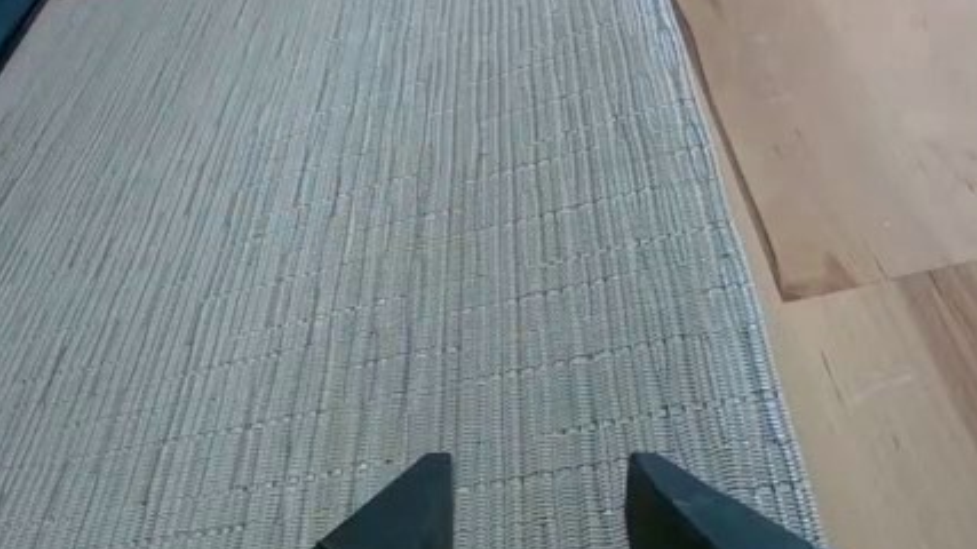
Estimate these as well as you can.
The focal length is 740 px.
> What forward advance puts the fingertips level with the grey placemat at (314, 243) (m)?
Around 0.151 m
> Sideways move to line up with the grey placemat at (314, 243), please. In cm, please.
Left by 6.8 cm
